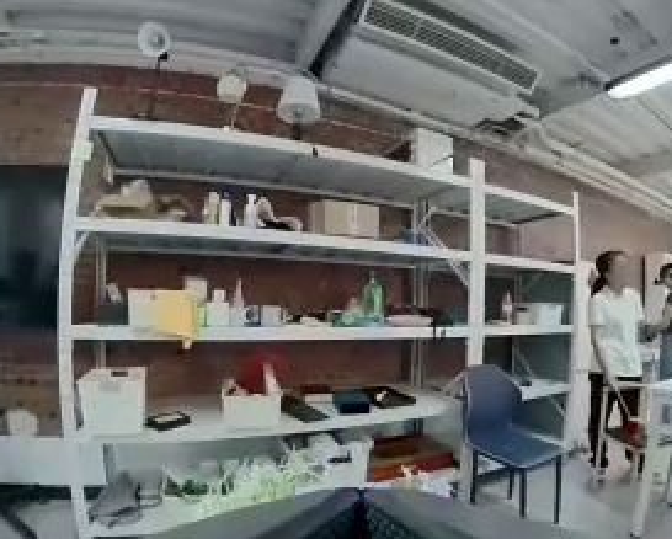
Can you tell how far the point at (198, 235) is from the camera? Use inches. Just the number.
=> 58.8
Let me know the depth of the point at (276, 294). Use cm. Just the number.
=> 221.3
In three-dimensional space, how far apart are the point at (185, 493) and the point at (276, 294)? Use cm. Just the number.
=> 120.4
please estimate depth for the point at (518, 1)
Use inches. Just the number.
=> 69.5
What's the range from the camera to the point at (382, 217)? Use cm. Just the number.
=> 248.7
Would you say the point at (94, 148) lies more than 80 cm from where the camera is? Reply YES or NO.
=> YES.
